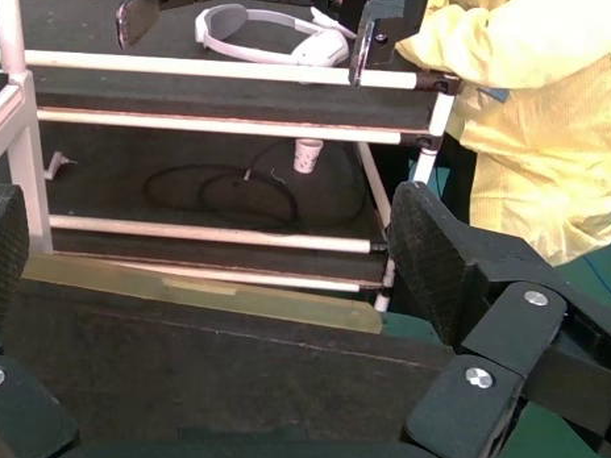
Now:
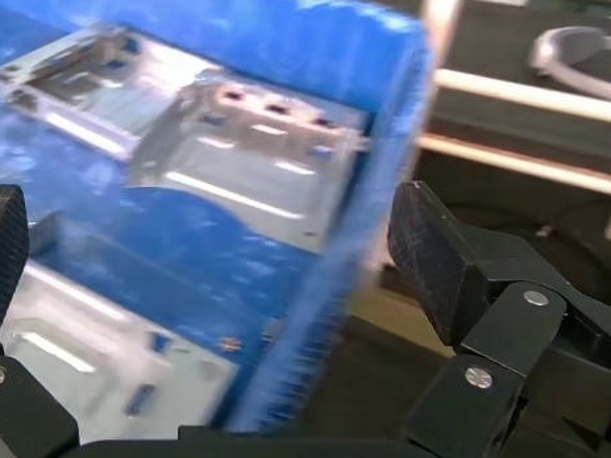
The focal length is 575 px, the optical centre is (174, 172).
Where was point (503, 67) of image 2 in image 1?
[179, 45]
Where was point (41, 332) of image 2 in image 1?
out of view
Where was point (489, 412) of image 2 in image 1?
on the gripper
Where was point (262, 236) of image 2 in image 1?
out of view
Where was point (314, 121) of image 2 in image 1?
out of view
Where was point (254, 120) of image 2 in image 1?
out of view
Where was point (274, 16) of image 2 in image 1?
out of view
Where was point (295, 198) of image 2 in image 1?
out of view
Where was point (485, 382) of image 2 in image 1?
on the gripper
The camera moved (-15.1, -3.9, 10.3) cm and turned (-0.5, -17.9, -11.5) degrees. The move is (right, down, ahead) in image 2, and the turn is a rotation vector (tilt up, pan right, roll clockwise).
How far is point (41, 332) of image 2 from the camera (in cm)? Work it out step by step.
Match in image 1: out of view, so can't triangulate
Depth ≈ 23.7 cm
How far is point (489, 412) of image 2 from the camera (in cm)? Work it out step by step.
Match in image 1: it moves with the camera, so can't triangulate
Depth ≈ 7.5 cm
